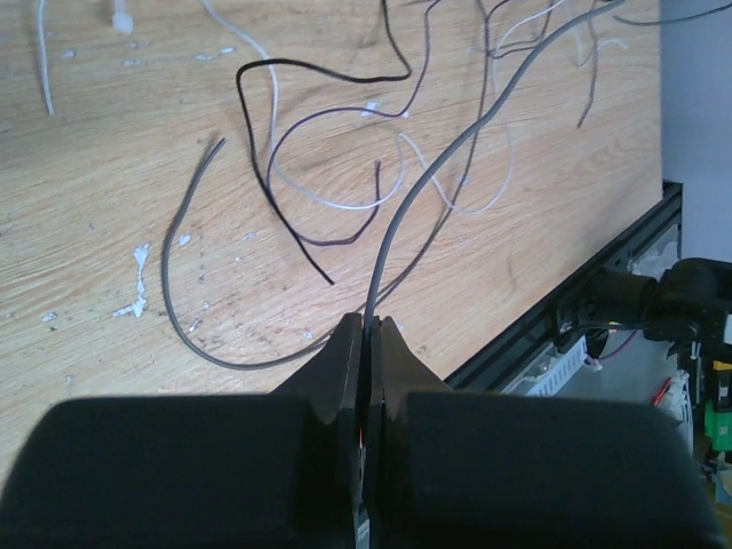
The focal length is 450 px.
When you look at this picture and think about how far things are from the camera, which would you say is nearer, the point at (x=185, y=247) or the point at (x=678, y=74)?
The point at (x=185, y=247) is the nearer one.
From this vantage point, how far off is the point at (x=472, y=23)?
The camera is 0.375 metres from the point at (x=472, y=23).
Next, the distance between the point at (x=472, y=23) and the point at (x=678, y=74).
Around 0.485 metres.
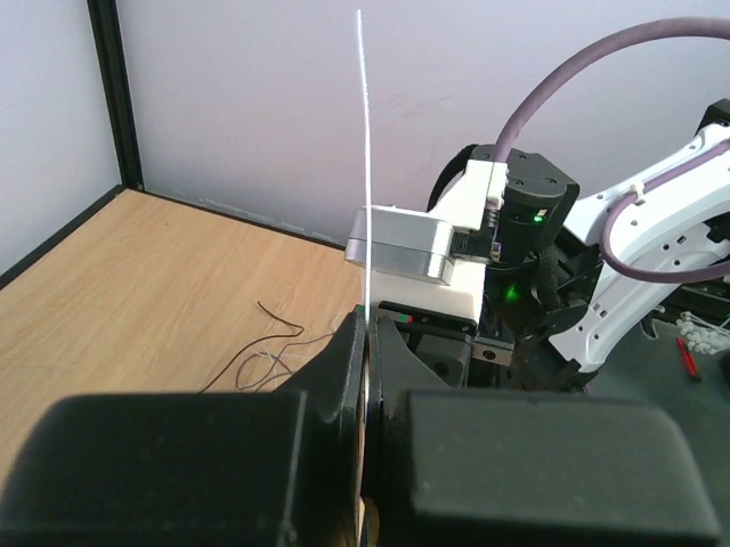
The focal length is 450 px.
When you look at this picture and think about how far things are from the camera, which would you say is nearer, the point at (x=463, y=340) or the point at (x=189, y=367)?
The point at (x=463, y=340) is the nearer one.
From this vantage point, how far off is the point at (x=657, y=79)?
The camera is 0.608 metres from the point at (x=657, y=79).
Next, the distance between the point at (x=128, y=120) and the point at (x=435, y=288).
Around 0.820 metres.
